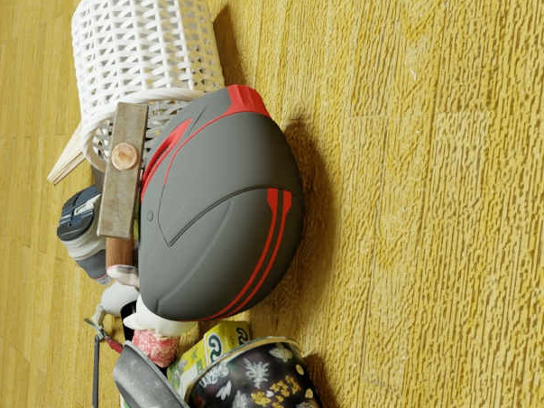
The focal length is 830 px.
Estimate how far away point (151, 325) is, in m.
1.010
